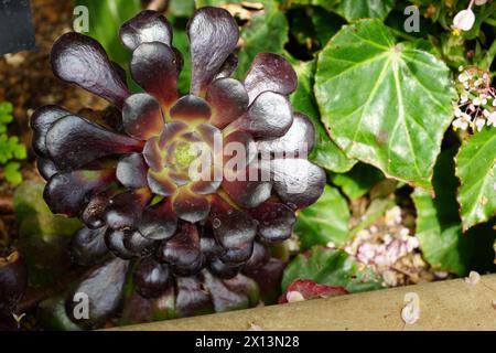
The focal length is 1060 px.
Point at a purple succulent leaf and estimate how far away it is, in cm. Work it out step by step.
Pixel: (85, 142)
Edge pixels: (46, 141), (142, 143)
Size in pixels = √((142 - 46)² + (143 - 141)²) = 96 px
True size ≈ 6.0 cm
Depth = focal length · true size / size in pixels = 1060 · 6.0 / 96 = 66.2 cm
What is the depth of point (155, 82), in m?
0.672
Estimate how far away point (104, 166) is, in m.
0.696
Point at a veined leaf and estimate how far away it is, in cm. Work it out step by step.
Pixel: (384, 102)
Edge pixels: (340, 31), (430, 185)
Size in pixels = √((430 - 340)² + (185 - 31)²) = 178 px
True size ≈ 13.2 cm
Depth = focal length · true size / size in pixels = 1060 · 13.2 / 178 = 78.6 cm
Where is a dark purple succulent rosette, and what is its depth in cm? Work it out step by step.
Pixel: (163, 150)
Edge pixels: (40, 108), (317, 196)
Size in pixels = √((317 - 40)² + (196 - 108)²) = 291 px
True size ≈ 18.7 cm
Depth = focal length · true size / size in pixels = 1060 · 18.7 / 291 = 68.1 cm
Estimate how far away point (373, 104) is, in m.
0.781
